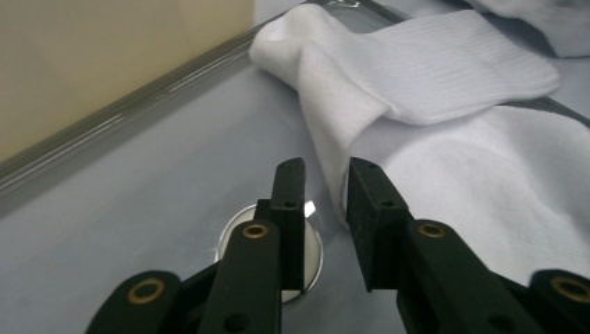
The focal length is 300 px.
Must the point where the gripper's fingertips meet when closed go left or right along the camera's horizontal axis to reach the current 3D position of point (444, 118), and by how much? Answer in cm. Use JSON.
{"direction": "right", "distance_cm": 5.2}

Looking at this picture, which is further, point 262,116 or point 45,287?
point 262,116

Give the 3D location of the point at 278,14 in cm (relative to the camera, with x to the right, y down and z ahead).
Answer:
(-1.0, -9.8, 19.2)

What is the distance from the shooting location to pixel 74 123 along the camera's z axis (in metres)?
0.136

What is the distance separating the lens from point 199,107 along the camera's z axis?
153mm

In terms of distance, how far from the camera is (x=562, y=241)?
10.2cm

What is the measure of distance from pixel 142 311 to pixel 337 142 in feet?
0.239

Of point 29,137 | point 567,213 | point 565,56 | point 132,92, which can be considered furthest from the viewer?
point 565,56

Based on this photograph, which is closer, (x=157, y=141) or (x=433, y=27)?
(x=157, y=141)

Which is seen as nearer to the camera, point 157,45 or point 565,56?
point 157,45

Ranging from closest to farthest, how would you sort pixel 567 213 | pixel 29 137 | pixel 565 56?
1. pixel 567 213
2. pixel 29 137
3. pixel 565 56

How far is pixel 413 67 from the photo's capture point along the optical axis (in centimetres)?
14.3

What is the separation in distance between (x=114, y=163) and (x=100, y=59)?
45 millimetres

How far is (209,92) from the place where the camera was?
158 mm

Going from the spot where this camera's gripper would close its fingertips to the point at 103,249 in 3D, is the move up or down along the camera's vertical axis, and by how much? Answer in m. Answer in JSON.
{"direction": "down", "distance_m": 0.025}

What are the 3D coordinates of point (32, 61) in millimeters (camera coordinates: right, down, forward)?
(-96, -39, 110)

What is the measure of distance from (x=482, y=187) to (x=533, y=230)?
0.85 inches

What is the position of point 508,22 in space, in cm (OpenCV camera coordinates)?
(12.9, -8.7, 18.1)

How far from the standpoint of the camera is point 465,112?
126 millimetres

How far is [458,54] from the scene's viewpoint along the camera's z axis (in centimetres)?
15.1

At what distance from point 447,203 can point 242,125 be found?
0.312ft

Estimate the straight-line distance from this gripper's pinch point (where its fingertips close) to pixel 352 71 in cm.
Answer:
4.7

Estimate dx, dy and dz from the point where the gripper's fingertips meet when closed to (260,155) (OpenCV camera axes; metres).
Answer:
(-0.025, -0.013, 0.024)

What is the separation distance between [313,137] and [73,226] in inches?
4.10

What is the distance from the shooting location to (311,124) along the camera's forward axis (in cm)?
10.7

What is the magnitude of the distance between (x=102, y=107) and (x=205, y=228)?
7.8 centimetres

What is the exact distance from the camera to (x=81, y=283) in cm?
11.1
